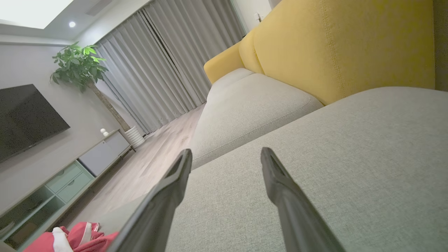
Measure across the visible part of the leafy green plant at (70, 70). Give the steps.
True size ≈ 75.0 cm
Edge pixels: (53, 80), (97, 56)
Size in pixels = sqrt((97 - 53)^2 + (80 - 56)^2) = 50 px
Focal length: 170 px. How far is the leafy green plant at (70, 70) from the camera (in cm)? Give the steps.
Depth = focal length * true size / size in pixels = 170 * 75.0 / 50 = 255.0 cm
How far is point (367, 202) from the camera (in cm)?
18.7
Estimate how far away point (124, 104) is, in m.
3.696
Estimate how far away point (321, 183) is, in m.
0.234
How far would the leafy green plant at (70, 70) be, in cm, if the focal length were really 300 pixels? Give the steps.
Depth = focal length * true size / size in pixels = 300 * 75.0 / 50 = 450.0 cm
